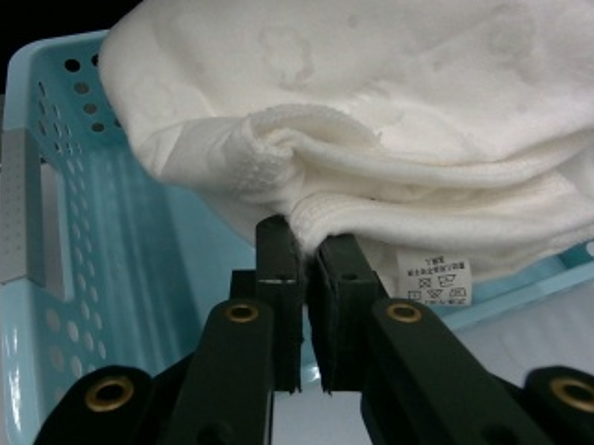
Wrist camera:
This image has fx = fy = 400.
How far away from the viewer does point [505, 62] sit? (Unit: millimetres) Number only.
111

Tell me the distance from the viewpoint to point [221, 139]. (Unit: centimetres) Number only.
9.2

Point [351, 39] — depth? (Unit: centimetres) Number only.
11.5

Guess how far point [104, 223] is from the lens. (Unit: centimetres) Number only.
24.4

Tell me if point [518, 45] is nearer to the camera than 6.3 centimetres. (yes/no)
No.

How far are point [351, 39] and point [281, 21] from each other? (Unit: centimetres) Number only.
2.1

